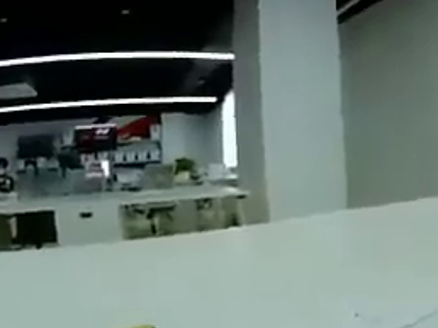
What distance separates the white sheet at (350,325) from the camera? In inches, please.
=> Somewhere near 10.4 inches.
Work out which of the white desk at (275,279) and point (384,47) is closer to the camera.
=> The white desk at (275,279).
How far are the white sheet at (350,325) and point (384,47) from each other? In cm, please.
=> Close to 351.6 centimetres.
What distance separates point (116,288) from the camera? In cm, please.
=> Looks like 44.4 centimetres.
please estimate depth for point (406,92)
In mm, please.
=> 2895 millimetres or so.
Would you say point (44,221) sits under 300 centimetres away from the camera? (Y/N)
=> Y
